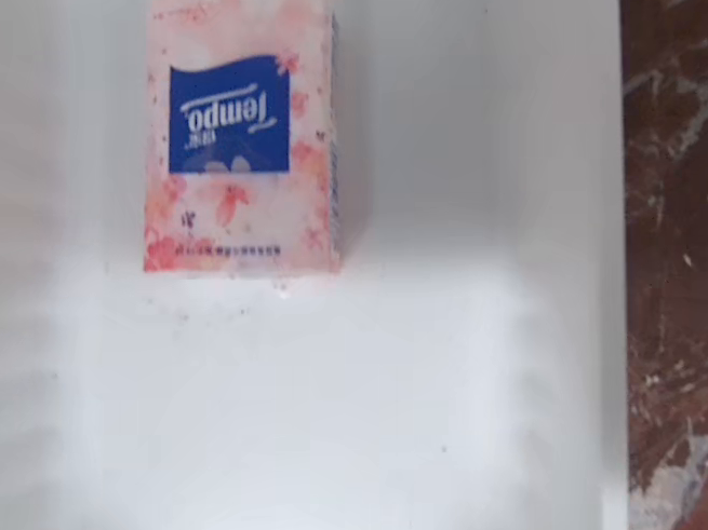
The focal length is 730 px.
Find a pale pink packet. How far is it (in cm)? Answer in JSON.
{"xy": [239, 215], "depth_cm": 19.3}
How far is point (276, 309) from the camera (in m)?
0.221
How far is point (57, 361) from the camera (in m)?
0.220
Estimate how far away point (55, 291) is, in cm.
21.8
